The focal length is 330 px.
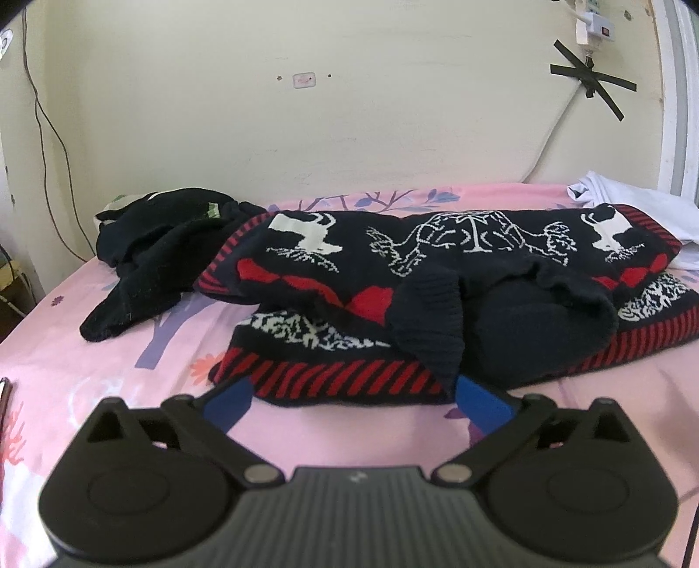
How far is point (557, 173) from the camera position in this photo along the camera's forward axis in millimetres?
454

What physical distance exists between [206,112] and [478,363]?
0.506m

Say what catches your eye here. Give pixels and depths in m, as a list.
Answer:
- black garment (153, 258): 0.250 m
- patterned sweater (437, 280): 0.174 m
- pink bed (109, 350): 0.206 m

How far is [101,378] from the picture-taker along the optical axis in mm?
179

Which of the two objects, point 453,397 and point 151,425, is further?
point 453,397

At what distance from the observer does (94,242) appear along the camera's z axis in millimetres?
497

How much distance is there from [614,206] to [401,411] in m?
0.282

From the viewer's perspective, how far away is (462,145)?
1.451ft

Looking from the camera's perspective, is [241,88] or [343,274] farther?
[241,88]

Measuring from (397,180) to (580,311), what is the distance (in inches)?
15.03

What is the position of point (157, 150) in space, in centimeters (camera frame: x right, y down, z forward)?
(-33.6, -25.2, 42.7)

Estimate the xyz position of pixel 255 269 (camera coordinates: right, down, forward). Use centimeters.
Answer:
(-5.8, -1.7, 17.8)

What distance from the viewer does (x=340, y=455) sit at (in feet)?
0.432

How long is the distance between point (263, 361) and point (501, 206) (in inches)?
16.36

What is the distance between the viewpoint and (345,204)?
47.2 centimetres

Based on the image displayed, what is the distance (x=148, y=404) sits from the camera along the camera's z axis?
15.9cm

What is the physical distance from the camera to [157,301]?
0.240 metres

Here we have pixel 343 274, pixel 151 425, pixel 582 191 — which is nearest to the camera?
pixel 151 425
